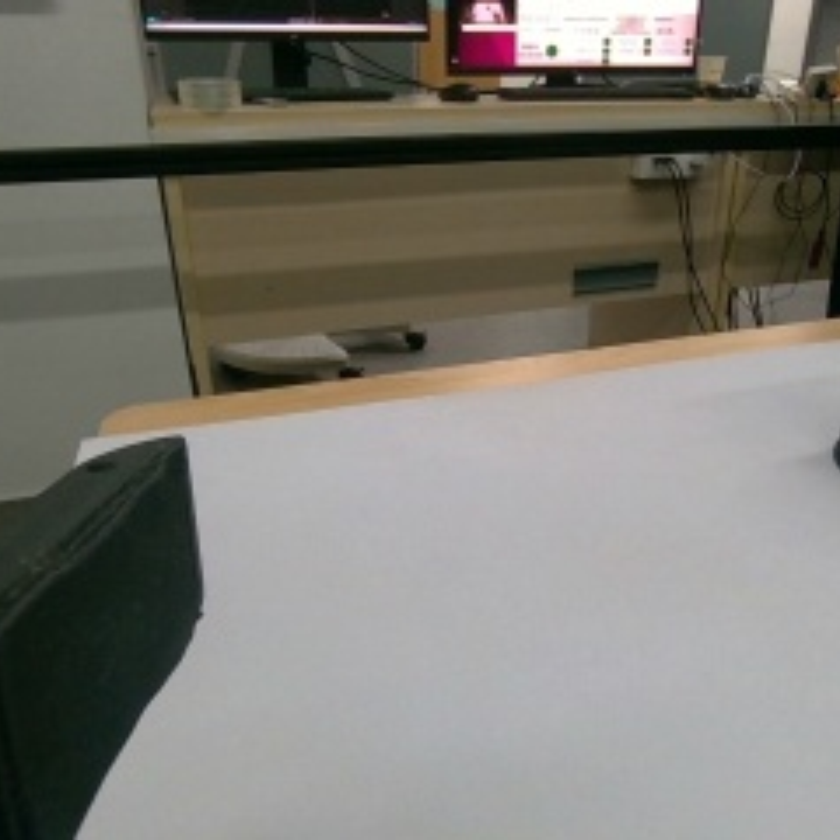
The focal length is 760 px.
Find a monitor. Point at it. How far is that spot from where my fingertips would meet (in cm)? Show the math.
Where the fingertips would meet: at (531, 470), depth ≈ 11.4 cm
Monitor: at (554, 40), depth ≈ 173.0 cm
Forward = object depth − fingertip depth = 173.0 − 11.4 = 161.6 cm
Right of the fingertips ≈ 19.2 cm
Down from the fingertips ≈ -87.6 cm
Distance = √(forward² + right² + down²) = √(161.6² + 19.2² + (-87.6)²) = 184.8 cm
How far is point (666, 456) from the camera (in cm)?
40.2
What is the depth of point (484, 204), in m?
1.512
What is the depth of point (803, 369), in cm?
51.8
